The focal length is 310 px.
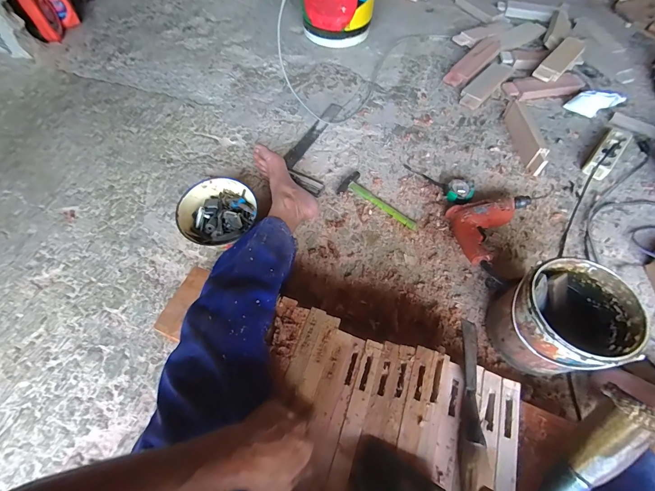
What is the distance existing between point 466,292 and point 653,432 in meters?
0.479

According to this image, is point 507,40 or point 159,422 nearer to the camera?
point 159,422

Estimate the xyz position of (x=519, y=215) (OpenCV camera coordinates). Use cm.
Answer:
(50.4, -7.8, 82.3)

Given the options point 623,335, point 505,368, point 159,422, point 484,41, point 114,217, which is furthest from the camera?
point 484,41

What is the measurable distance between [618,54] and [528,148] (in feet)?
2.365

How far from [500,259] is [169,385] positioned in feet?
2.406

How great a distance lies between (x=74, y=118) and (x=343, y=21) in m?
0.960

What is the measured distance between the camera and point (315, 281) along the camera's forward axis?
2.433 ft

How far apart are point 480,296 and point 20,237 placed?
1.124m

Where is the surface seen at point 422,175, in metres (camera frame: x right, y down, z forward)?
(0.270, -0.199, 0.888)

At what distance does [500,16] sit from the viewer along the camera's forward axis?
50.76 inches

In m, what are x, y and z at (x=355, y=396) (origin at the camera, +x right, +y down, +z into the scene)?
(0.044, 0.242, 0.502)

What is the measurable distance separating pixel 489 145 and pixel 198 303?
91.4cm

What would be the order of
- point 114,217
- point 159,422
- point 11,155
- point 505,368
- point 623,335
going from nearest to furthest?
point 159,422
point 623,335
point 505,368
point 114,217
point 11,155

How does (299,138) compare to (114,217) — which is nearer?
(114,217)

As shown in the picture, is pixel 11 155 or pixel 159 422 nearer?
pixel 159 422

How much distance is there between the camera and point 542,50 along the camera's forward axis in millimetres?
1139

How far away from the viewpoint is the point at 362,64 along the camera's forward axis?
1.169 metres

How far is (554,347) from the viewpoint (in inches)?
20.19

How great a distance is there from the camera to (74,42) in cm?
120.4

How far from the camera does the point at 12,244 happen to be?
76.8 centimetres

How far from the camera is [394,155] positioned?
92.8 centimetres

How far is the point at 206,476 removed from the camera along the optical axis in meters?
0.310
